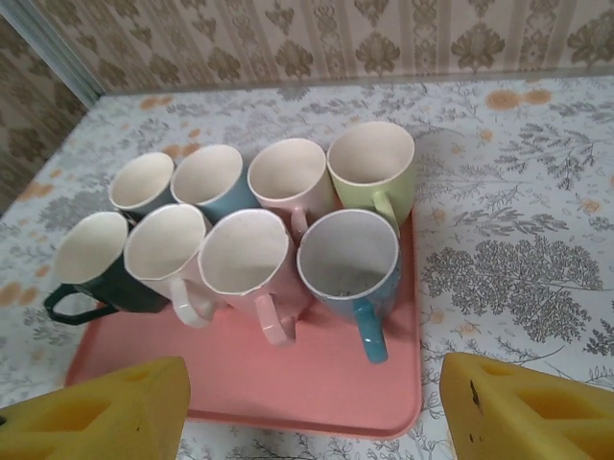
The pink mug located at (247, 253), length end to end?
11.4 cm.
Give your best guess for how wide the pink mug located at (247, 253) is.
7.4 cm.
The pink tray located at (318, 385) and the blue mug located at (209, 179): distance?
24.8 cm.
Out of the blue mug located at (209, 179) and the pink tray, which is closer in?
The pink tray.
